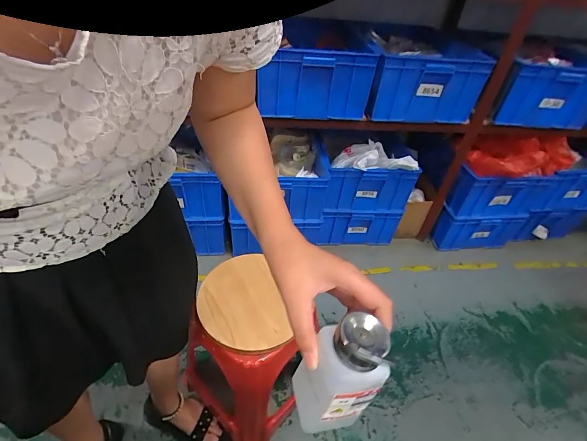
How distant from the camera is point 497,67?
3.858ft

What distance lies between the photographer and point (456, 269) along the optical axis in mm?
1623

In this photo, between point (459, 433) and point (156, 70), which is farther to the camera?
point (459, 433)

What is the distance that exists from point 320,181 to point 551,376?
3.889 feet

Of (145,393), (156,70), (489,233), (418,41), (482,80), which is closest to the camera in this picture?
(156,70)

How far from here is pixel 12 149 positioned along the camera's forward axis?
217 mm

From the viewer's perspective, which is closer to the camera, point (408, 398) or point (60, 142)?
point (60, 142)

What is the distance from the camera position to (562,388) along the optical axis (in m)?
1.22

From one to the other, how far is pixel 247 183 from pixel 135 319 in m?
0.37

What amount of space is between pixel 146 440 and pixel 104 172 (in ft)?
3.32

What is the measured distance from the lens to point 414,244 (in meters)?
1.70

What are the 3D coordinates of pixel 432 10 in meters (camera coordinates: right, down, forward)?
(0.613, -0.928, 1.426)

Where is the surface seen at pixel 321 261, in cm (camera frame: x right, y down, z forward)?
(2.6, 3.8, 29.8)

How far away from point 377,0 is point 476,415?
1707 millimetres

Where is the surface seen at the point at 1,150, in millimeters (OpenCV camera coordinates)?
(-193, -46, 213)

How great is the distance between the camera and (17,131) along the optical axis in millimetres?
214

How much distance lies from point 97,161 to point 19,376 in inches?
17.58

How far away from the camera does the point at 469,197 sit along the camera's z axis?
4.930 feet

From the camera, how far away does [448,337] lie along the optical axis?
132.4 cm

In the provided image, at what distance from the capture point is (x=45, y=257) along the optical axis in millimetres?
390

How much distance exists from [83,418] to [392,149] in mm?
1425

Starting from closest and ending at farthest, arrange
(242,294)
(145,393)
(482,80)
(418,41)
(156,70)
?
(156,70)
(242,294)
(145,393)
(482,80)
(418,41)
